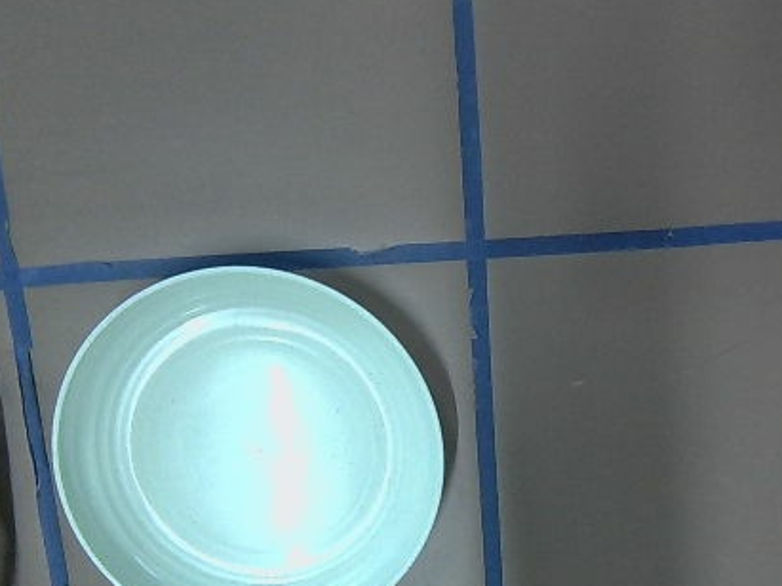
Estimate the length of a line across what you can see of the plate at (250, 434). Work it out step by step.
Real span ≈ 19.8 cm
Opposite edges: (52, 447), (442, 455)
Span in the image = sqrt((442 - 52)^2 + (455 - 447)^2) = 390 px
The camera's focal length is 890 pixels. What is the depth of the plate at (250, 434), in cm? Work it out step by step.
Depth = focal length * real span / span in the image = 890 * 19.8 / 390 = 45.2 cm
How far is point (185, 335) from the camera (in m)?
0.45
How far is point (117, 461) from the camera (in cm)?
46.5
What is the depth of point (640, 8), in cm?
43.3
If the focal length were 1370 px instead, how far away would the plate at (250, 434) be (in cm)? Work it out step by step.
Depth = focal length * real span / span in the image = 1370 * 19.8 / 390 = 69.6 cm
